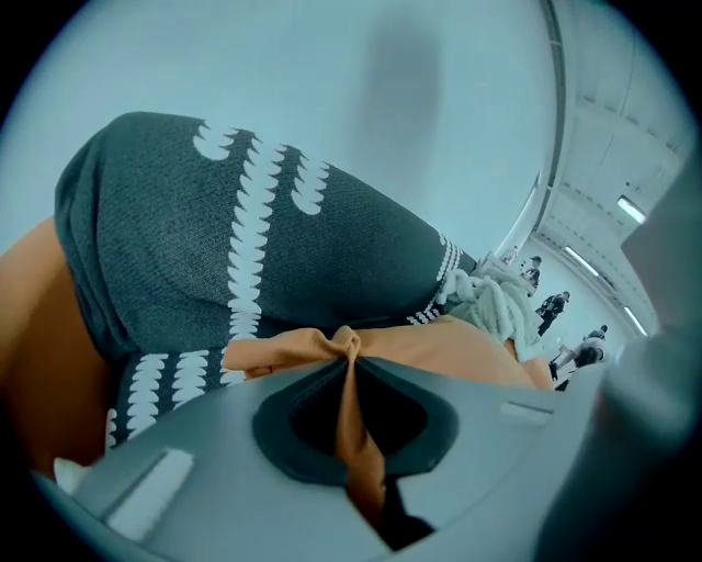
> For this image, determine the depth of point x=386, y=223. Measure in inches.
Approx. 12.4 in
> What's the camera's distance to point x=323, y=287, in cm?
Approx. 27.5 cm
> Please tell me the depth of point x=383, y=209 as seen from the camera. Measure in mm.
Approx. 301 mm
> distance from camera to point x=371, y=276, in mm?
Approx. 339 mm
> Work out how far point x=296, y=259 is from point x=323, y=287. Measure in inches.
Approx. 2.8 in
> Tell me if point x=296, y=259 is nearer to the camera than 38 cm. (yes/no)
Yes
